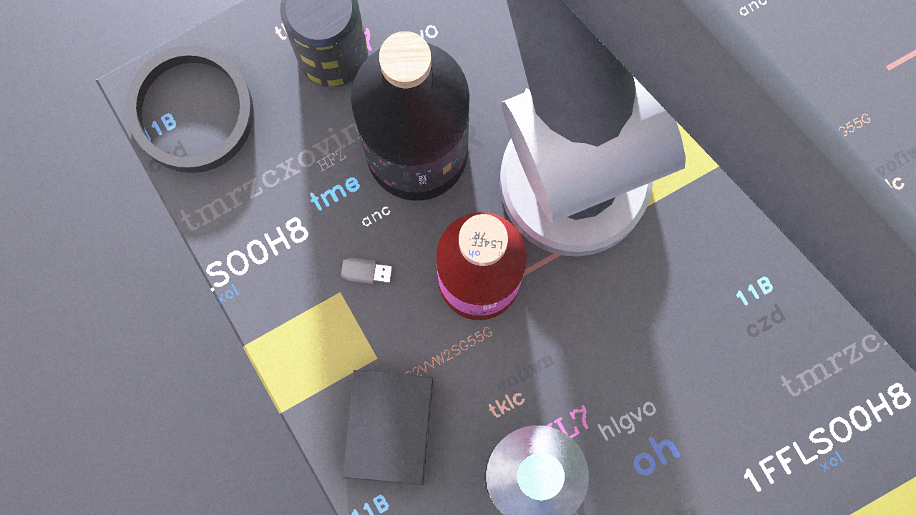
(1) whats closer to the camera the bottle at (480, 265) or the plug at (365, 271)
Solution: bottle
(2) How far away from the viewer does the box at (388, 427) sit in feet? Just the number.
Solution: 4.2
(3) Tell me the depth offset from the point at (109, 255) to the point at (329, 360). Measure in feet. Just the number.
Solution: -2.6
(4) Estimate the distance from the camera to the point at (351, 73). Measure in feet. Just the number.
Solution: 4.4
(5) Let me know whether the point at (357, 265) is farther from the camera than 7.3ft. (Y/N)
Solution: N
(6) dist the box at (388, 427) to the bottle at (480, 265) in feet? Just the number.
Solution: 0.7
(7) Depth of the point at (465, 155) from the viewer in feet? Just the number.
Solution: 4.3
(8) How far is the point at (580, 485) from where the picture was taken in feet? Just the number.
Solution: 3.9
